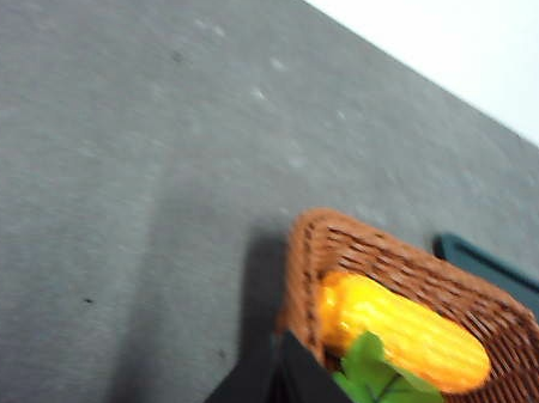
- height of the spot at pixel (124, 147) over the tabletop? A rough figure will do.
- 0 centimeters.
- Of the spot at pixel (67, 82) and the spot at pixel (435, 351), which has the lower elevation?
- The spot at pixel (67, 82).
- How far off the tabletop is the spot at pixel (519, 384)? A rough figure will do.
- 4 centimeters.
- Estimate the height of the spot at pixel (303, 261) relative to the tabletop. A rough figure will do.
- 7 centimeters.
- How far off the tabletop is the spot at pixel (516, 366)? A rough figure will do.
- 5 centimeters.
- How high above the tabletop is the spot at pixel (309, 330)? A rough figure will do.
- 7 centimeters.
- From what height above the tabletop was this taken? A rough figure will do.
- 24 centimeters.
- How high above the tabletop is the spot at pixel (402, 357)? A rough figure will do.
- 5 centimeters.
